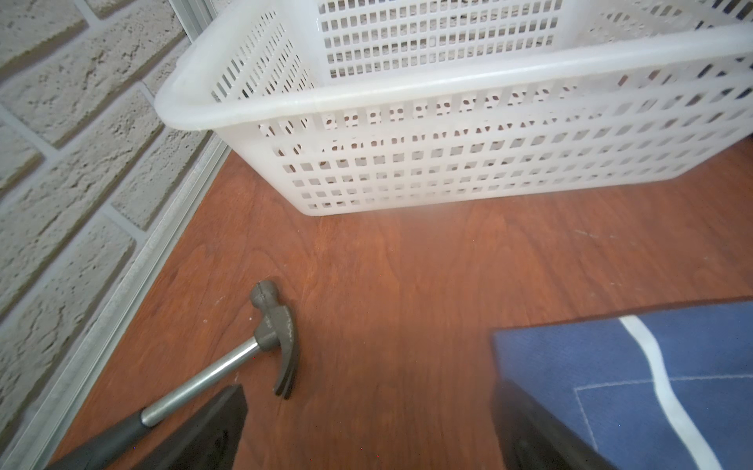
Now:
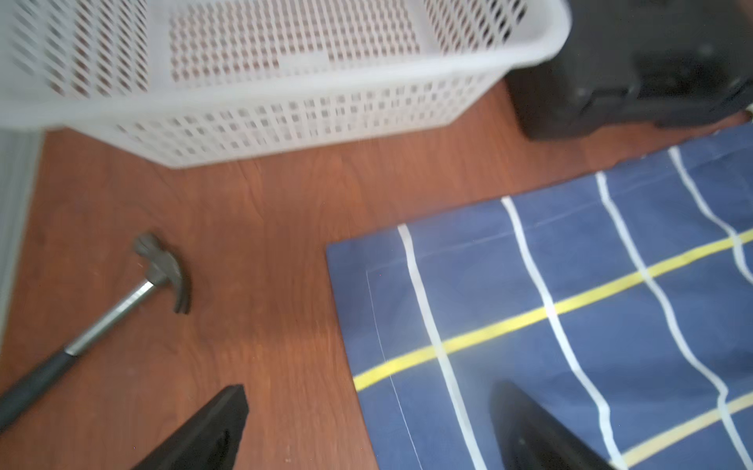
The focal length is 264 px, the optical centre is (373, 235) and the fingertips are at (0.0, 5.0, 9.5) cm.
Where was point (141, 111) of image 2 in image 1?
[292, 119]
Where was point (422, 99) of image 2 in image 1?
[644, 131]
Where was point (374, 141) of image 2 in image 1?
[548, 197]
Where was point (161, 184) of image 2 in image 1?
[293, 232]
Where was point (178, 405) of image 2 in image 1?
out of view
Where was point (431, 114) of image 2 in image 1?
[644, 159]
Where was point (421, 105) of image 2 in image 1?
[637, 141]
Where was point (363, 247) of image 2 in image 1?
[561, 345]
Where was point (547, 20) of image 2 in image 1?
out of view
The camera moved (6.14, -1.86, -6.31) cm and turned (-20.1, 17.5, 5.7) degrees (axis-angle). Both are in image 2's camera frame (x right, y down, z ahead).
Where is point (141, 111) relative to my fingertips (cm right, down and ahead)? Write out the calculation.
Match in image 1: (292, 119)
Lens distortion: small
Corrected for the turn = (292, 119) rotated by (20.1, -17.5, -5.7) degrees = (122, -43)
Shift in y = -43 - 111 = -154 px
Pixels from centre = -43 - 235 = -278 px
Depth = (focal length × move down - pixels from centre × move ahead) / shift = (264 × (-1.86) - (-278) × (-6.31)) / (-154) = (-491.04 - 1754.18) / (-154) = -2245.22 / (-154) = 14.6 cm
Right of the camera ≈ -12.9 cm
Down from the camera ≈ -6.4 cm
From the fingertips = (right, down, depth) - fingertips = (-12.9, -6.4, 14.6) - (0.0, 5.0, 9.5) = (-12.9, -11.4, 5.1) cm
Is that point where the fingertips would close? no
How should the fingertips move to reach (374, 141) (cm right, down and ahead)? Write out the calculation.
Match in image 1: (548, 197)
Lens distortion: small
Corrected for the turn = (548, 197) rotated by (20.1, -17.5, -5.7) degrees = (453, 92)
Shift in x = 453 - 374 = 79 px
Pixels from centre = 453 - 373 = 80 px
Depth = (focal length × move right - pixels from centre × move ahead) / shift = (264 × 6.14 - 80 × (-6.31)) / 79 = (1620.96 - (-504.8)) / 79 = 2125.76 / 79 = 26.9 cm
Right of the camera ≈ 0.2 cm
Down from the camera ≈ -8.9 cm
From the fingertips = (right, down, depth) - fingertips = (0.2, -8.9, 26.9) - (0.0, 5.0, 9.5) = (0.2, -13.9, 17.4) cm
Is that point where the fingertips would close? no
